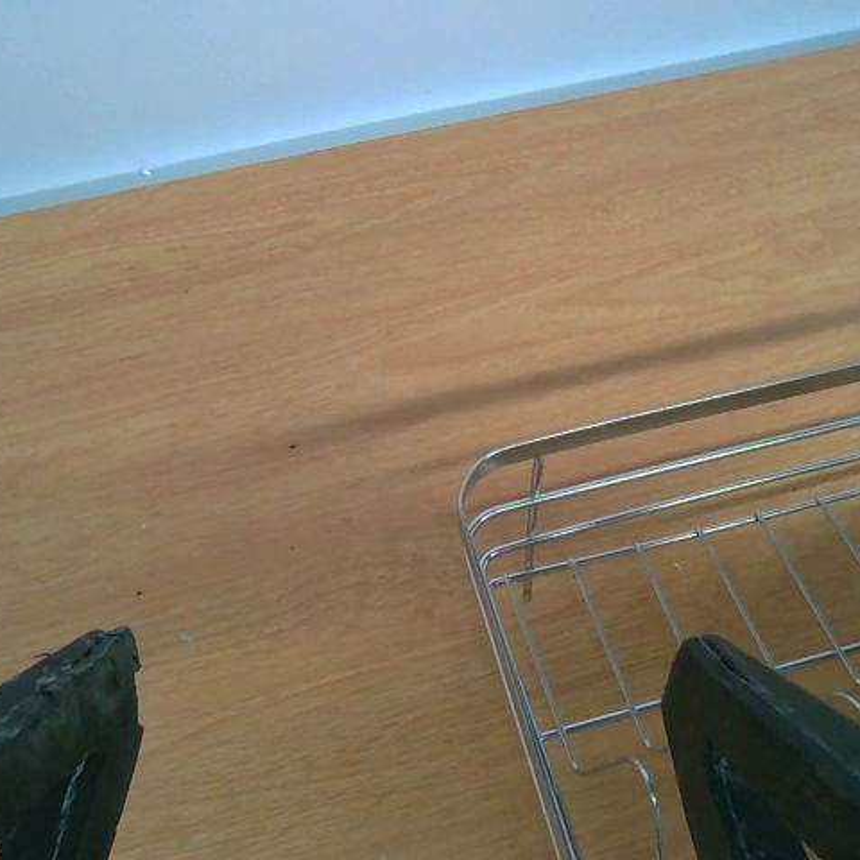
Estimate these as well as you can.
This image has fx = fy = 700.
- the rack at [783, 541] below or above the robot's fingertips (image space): above
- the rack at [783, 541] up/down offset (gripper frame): down: 0.123 metres
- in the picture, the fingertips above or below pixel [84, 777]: above
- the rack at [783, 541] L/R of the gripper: right
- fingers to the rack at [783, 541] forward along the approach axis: 0.206 metres
